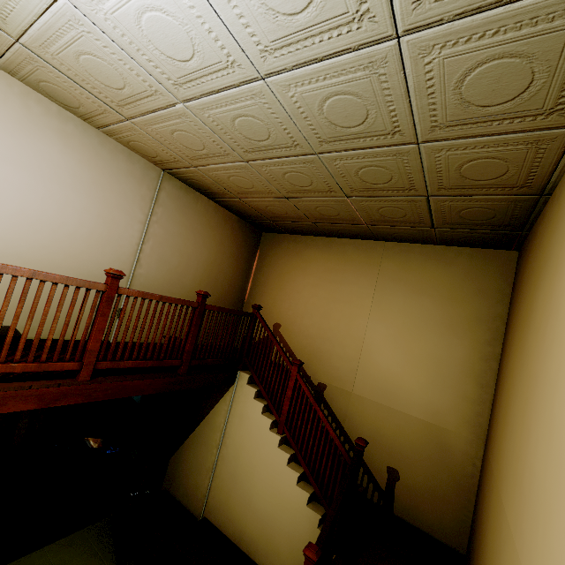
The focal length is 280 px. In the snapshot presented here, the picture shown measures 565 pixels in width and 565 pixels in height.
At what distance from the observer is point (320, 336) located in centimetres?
552

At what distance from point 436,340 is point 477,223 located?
188cm

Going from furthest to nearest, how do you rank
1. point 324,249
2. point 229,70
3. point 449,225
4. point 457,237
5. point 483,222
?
point 324,249 > point 457,237 > point 449,225 > point 483,222 > point 229,70

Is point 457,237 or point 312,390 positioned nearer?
point 457,237

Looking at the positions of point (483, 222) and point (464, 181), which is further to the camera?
point (483, 222)

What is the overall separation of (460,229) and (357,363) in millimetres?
2703

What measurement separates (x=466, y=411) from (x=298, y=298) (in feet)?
11.0

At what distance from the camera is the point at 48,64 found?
2.65 meters

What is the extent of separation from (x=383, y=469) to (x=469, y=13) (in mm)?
5355

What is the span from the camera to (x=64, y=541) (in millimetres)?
4195

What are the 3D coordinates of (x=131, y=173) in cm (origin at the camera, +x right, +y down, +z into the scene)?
(-222, -160, 414)

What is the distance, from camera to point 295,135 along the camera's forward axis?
279 centimetres

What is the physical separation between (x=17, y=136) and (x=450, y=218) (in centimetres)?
521

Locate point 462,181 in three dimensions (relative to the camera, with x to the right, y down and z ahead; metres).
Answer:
(1.81, -1.02, 2.85)

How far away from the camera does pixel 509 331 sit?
3635 mm

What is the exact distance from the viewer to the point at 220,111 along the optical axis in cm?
271

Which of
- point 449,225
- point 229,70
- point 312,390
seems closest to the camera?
point 229,70

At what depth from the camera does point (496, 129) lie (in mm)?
2109

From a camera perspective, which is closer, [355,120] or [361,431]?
[355,120]

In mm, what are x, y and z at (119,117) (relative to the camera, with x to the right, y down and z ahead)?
(-1892, -1912, 3281)

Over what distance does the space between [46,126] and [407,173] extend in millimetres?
4122

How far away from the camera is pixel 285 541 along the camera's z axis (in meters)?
3.59

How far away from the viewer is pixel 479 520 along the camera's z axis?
3254 mm
